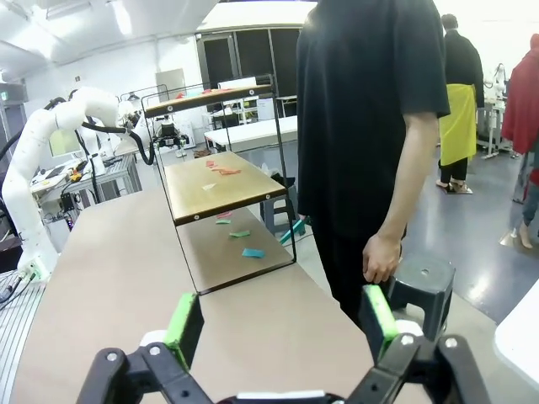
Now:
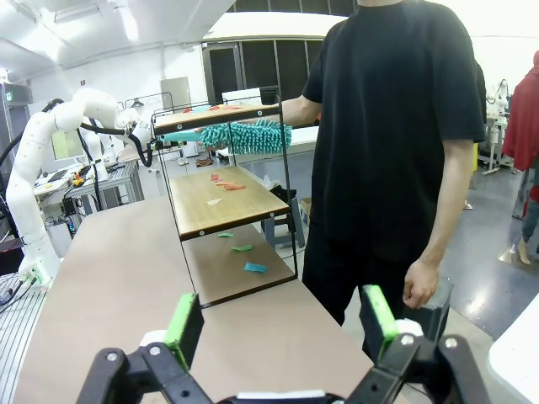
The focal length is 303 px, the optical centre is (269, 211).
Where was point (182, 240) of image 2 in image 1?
[176, 225]
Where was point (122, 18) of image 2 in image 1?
[115, 13]
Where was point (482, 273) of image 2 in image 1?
[484, 257]
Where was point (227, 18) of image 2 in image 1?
[220, 9]
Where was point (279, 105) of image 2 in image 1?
[271, 86]
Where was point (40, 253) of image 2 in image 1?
[38, 248]
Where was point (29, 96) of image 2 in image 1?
[24, 94]
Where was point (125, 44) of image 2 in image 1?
[118, 38]
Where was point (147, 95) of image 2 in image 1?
[143, 88]
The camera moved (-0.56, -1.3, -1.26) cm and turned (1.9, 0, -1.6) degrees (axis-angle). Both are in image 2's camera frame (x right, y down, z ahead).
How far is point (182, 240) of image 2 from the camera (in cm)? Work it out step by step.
Match in image 1: (176, 225)
Lens distortion: small
Without the rotation = (176, 225) rotated by (-1.9, 0, 1.6) degrees = (175, 232)
Disparity in y = 232 − 240 = -8 px, too small to triangulate
Depth ≈ 49.7 cm
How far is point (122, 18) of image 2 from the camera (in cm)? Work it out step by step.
Match in image 1: (115, 13)
Lens distortion: too large to triangulate
Depth ≈ 331.4 cm
